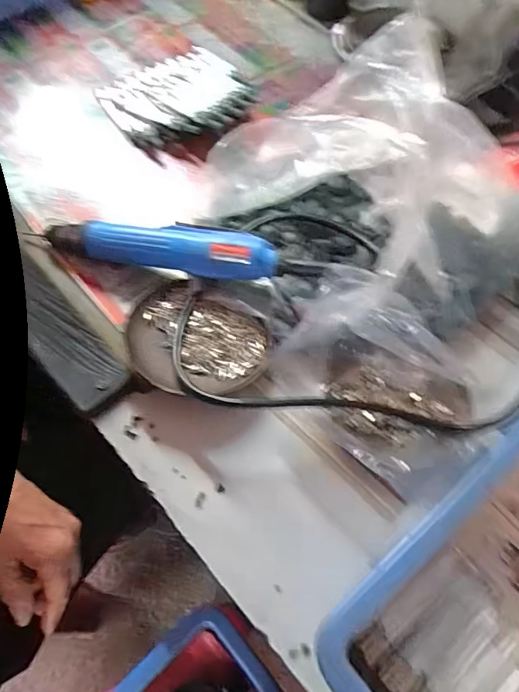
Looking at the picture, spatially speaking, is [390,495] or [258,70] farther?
[258,70]

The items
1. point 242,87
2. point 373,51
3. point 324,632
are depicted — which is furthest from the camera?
point 242,87

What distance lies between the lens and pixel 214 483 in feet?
1.130

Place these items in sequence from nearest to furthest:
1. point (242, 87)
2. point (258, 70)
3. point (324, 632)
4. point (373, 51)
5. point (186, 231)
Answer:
point (324, 632), point (186, 231), point (373, 51), point (242, 87), point (258, 70)

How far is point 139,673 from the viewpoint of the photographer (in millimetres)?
363

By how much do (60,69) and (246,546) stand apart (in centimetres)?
56.8

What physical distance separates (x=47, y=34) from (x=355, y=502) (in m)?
0.633

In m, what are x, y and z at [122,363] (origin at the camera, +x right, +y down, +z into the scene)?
(-0.108, 0.014, 0.370)

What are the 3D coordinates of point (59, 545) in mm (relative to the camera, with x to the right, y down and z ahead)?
(-149, 149, 349)

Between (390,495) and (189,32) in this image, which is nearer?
(390,495)

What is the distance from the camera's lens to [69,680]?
30.87 inches

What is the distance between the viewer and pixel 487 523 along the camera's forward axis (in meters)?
0.333

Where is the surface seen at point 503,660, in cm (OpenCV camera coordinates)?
(14.8, 19.2, 28.6)

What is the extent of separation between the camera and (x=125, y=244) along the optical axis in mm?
391

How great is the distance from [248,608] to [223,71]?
54.8cm

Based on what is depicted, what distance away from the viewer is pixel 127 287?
41.0 centimetres

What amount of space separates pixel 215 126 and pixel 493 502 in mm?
417

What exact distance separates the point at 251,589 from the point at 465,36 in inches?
24.14

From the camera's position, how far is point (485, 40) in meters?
0.511

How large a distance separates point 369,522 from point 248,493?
9.0cm

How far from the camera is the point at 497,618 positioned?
0.293 meters

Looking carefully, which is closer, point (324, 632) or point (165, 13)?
point (324, 632)

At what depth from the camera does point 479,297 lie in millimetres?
411
